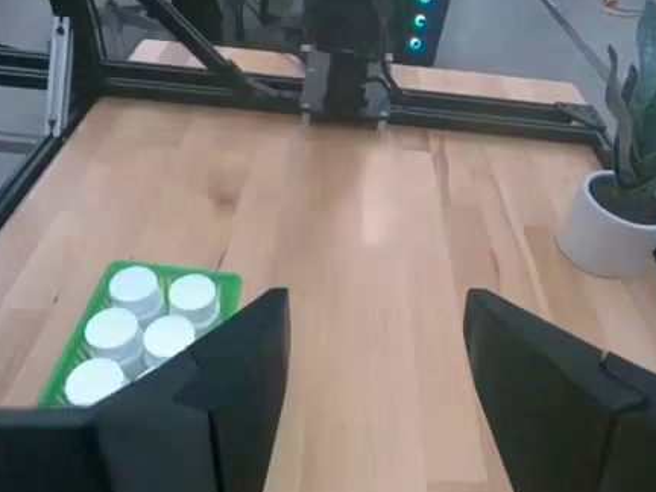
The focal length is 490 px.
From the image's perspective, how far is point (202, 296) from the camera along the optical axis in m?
0.363

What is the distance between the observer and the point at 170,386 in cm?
6.5

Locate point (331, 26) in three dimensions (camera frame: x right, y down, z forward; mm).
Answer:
(5, -275, 610)

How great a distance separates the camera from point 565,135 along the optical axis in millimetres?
699

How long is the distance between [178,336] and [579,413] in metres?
0.313

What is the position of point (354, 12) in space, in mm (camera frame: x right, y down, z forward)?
(32, -284, 593)

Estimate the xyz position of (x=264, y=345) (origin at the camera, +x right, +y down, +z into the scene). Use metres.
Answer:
(-0.011, 0.017, 0.083)

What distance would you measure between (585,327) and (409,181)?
0.257 metres

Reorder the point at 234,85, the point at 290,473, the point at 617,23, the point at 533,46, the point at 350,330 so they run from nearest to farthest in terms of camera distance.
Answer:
the point at 290,473 < the point at 350,330 < the point at 234,85 < the point at 533,46 < the point at 617,23

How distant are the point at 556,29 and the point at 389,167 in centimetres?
326.0

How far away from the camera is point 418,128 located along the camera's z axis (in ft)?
2.291

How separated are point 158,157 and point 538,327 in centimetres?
58.6

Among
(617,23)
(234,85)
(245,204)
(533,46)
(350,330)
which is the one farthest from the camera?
(617,23)

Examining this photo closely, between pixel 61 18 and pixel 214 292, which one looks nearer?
pixel 214 292

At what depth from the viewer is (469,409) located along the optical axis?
40.8 centimetres

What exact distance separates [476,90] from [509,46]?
2.545m

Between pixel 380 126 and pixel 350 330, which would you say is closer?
pixel 350 330

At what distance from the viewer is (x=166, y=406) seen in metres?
0.060

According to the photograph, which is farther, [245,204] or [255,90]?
[255,90]

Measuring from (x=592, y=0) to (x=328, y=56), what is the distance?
4.023 meters

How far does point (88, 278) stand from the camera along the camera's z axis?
1.510 ft

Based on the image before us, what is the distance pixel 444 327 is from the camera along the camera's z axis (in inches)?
18.32

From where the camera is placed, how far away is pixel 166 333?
0.345 meters
